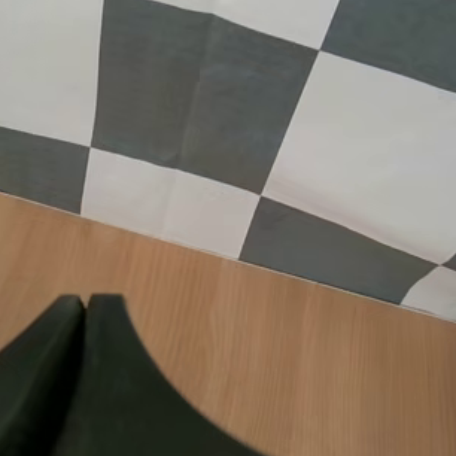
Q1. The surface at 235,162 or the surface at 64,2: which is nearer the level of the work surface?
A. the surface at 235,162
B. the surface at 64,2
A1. A

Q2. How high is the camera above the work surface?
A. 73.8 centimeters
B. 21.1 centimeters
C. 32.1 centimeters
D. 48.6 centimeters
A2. D

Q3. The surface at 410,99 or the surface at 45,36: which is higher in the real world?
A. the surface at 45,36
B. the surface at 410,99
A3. B

